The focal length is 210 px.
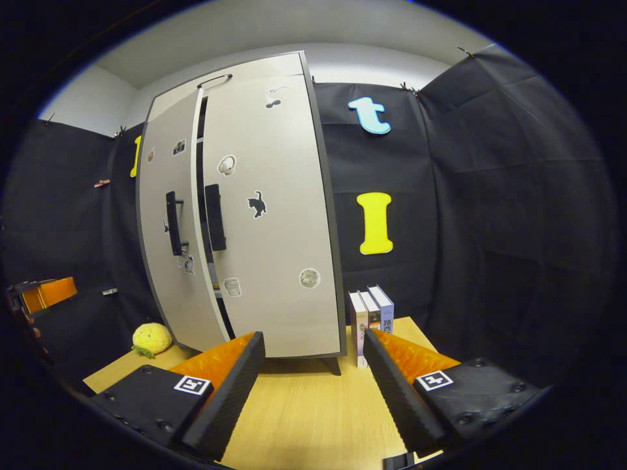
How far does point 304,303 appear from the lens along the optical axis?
1.372 ft

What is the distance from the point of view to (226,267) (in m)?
0.392

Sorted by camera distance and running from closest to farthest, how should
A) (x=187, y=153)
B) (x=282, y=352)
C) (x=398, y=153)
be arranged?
(x=187, y=153)
(x=282, y=352)
(x=398, y=153)

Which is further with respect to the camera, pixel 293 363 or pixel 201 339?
pixel 293 363

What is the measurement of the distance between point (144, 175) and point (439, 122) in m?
1.200

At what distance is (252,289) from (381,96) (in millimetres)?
1188

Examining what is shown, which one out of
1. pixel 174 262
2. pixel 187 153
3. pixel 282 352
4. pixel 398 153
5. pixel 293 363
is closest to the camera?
pixel 187 153

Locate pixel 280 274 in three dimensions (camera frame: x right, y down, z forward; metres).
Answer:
(-0.066, 0.089, 0.406)

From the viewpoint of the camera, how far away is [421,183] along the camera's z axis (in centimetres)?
87.3

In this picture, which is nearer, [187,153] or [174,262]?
[187,153]

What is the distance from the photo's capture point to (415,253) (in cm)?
89.2

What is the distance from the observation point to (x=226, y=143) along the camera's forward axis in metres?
0.377

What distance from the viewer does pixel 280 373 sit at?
49.5 centimetres

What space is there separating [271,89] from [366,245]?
2.418 feet

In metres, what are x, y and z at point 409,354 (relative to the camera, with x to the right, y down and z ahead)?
(0.056, 0.076, 0.091)

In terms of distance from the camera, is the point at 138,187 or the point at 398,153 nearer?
the point at 138,187

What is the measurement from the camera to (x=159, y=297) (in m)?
0.435

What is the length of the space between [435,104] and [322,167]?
0.897 metres

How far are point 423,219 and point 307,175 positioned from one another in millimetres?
722

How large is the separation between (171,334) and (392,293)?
36.07 inches

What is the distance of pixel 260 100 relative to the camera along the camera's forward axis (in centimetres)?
37.4

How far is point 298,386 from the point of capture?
1.424ft

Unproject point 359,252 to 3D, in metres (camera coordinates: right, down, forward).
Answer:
(0.195, 0.085, 0.862)
